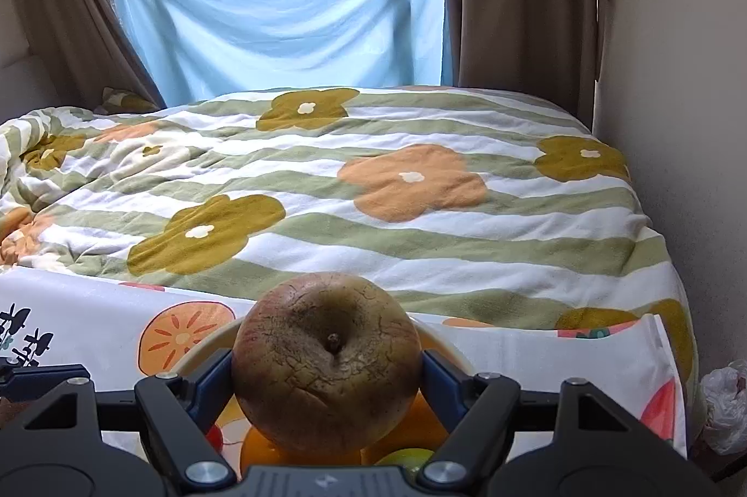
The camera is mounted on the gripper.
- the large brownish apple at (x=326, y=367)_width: 5.7 cm
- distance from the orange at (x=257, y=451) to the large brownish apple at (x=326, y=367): 8.5 cm
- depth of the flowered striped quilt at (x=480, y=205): 67.2 cm
